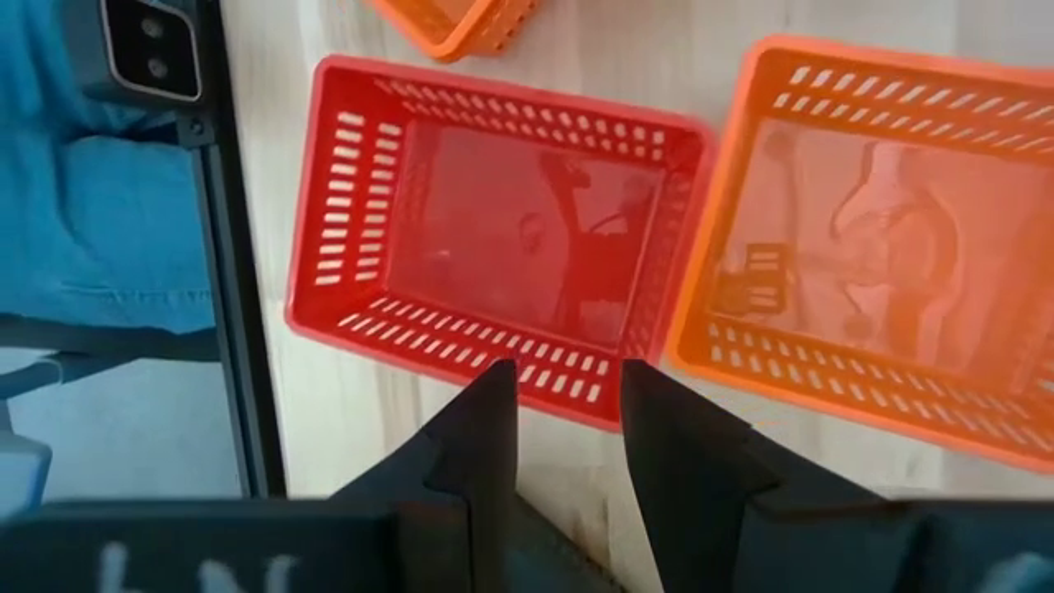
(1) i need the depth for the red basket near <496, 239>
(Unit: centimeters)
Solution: About 25.9 cm from the camera.
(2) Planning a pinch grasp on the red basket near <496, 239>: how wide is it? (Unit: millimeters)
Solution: roughly 151 mm
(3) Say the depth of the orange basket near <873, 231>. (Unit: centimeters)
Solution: Its depth is about 21.6 cm.
